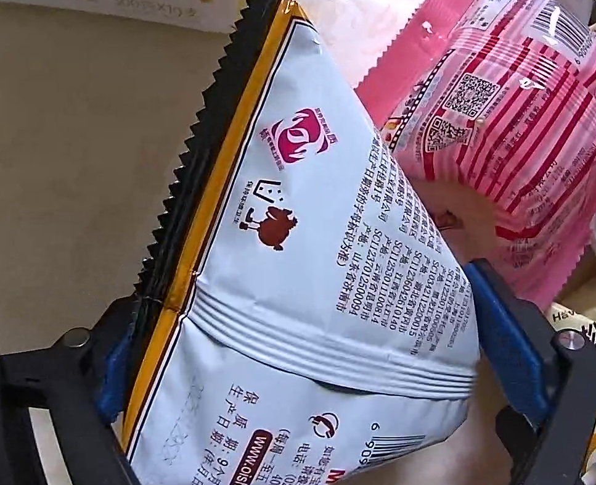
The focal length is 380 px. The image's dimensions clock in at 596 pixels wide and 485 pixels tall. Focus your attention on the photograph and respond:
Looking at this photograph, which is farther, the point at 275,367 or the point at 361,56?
the point at 361,56

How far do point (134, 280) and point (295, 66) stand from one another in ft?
0.29

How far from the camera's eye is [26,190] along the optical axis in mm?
114

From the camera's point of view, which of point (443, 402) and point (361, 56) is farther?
point (361, 56)

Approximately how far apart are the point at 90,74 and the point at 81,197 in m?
0.05

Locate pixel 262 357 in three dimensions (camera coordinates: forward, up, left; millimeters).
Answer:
(74, -23, 7)

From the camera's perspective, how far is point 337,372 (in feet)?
0.26

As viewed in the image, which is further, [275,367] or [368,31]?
[368,31]

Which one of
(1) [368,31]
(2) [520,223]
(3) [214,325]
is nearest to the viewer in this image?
(3) [214,325]

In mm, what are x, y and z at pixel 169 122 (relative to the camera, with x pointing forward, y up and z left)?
(124, 40, 46)

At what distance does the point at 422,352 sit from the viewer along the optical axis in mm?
86

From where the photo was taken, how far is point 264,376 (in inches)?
2.93

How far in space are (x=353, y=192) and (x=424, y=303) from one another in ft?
0.10

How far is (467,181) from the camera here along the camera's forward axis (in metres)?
0.10

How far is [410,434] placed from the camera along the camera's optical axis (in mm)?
87

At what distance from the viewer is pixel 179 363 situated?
7.3 centimetres

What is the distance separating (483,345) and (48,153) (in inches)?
6.09

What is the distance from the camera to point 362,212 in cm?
7.9

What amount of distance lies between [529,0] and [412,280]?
91 mm

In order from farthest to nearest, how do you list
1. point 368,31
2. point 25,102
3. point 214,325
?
point 368,31
point 25,102
point 214,325

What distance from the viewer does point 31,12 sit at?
0.11 m

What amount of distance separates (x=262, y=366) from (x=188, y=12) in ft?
0.38

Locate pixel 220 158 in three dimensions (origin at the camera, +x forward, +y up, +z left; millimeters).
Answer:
(74, 16, 16)
